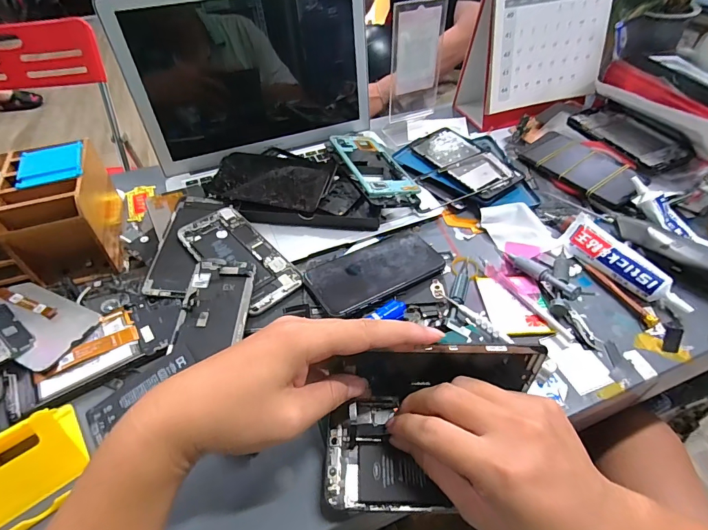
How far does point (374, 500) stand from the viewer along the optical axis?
27.5cm

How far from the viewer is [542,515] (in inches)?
8.37

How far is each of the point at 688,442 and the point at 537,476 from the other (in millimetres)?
1101

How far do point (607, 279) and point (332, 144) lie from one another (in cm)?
38.8

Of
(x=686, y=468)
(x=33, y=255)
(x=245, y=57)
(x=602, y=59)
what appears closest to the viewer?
(x=33, y=255)

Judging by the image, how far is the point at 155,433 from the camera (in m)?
0.219

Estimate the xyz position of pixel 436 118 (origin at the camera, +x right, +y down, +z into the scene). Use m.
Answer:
(0.148, -0.262, 0.704)

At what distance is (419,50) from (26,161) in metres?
0.520

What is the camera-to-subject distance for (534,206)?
1.634 feet

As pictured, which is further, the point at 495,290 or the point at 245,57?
the point at 245,57

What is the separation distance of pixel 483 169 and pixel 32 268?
0.544 meters

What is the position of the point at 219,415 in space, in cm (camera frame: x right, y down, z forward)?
(-7.6, 8.5, 22.3)

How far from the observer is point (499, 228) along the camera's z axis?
1.572 ft

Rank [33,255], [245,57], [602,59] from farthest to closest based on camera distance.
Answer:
[245,57]
[602,59]
[33,255]

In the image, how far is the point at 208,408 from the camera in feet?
0.731

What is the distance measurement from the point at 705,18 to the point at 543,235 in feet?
3.993

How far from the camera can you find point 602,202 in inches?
19.60

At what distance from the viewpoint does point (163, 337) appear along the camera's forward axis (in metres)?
0.380

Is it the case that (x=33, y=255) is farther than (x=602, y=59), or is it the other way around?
(x=602, y=59)

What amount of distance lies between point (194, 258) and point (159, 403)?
234mm

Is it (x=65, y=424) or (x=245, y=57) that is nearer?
(x=65, y=424)

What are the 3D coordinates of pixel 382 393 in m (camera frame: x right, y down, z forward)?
(0.024, 0.106, 0.328)

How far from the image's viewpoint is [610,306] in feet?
1.339
